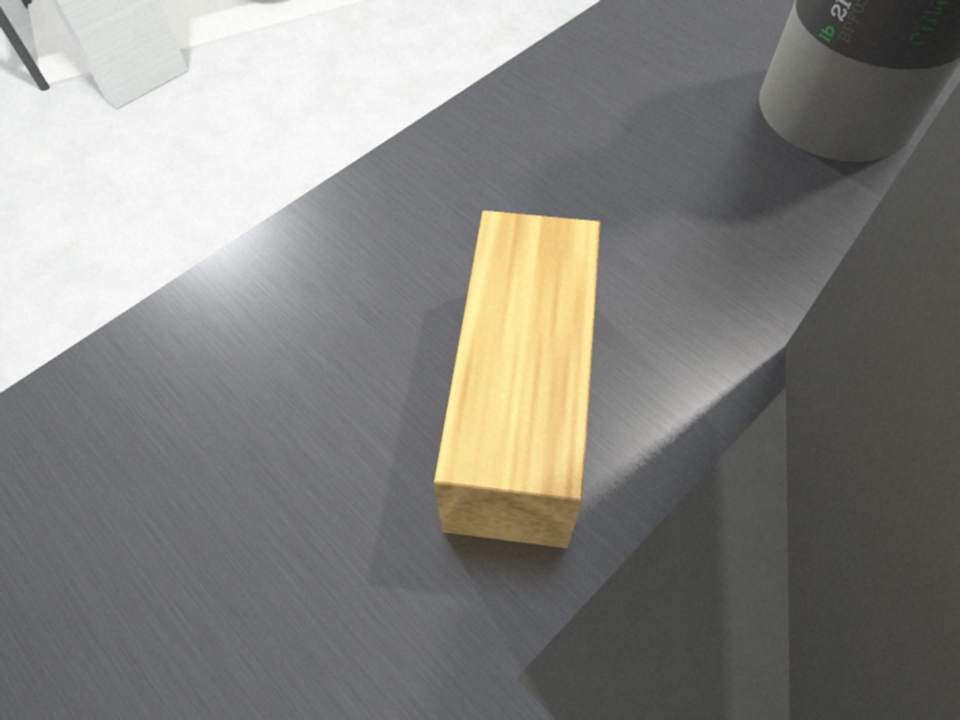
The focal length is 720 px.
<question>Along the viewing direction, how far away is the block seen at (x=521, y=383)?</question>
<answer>Maybe 18 cm.</answer>
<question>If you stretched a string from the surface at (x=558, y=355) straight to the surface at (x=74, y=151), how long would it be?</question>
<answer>About 127 cm.</answer>
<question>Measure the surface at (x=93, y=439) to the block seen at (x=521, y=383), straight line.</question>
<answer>I get 13 cm.</answer>
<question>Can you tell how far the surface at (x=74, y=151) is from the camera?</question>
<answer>I'd estimate 119 cm.</answer>
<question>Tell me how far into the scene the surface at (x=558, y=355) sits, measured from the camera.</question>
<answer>It's 18 cm away.</answer>
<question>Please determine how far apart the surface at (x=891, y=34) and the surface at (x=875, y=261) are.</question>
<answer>approx 11 cm</answer>
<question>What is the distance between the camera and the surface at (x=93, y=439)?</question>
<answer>It's about 21 cm away.</answer>
